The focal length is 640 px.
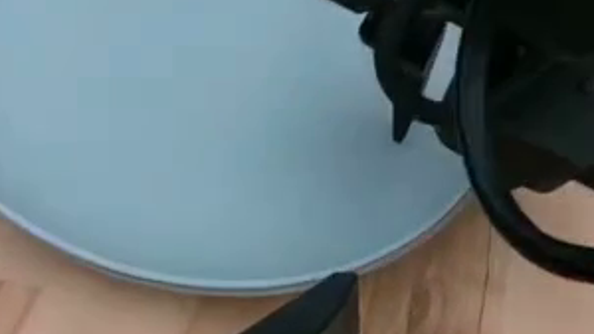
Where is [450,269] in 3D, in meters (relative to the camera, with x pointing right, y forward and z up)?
(0.069, 0.283, -0.047)

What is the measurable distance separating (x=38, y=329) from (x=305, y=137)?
0.438 feet

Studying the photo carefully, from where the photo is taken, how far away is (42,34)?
32.2 centimetres

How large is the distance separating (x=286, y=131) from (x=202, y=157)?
0.04 meters

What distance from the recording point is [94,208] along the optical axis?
28.4 cm

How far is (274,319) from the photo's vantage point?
8.6cm

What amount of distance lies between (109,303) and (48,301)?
2.2 centimetres

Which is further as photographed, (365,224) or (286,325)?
(365,224)

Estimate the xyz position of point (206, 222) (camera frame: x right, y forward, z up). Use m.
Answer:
(-0.036, 0.285, -0.024)

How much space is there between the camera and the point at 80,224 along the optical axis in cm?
27.9

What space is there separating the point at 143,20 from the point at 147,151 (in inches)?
2.84

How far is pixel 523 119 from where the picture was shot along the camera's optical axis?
0.587ft

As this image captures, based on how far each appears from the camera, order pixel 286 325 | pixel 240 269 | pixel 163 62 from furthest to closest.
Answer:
pixel 163 62 → pixel 240 269 → pixel 286 325

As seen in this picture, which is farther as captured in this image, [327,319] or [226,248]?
[226,248]

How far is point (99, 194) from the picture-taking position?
288 mm

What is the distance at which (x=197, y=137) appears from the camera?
305mm

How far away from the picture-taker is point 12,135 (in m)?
0.30

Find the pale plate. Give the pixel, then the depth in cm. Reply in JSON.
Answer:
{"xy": [131, 60], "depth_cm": 32.1}
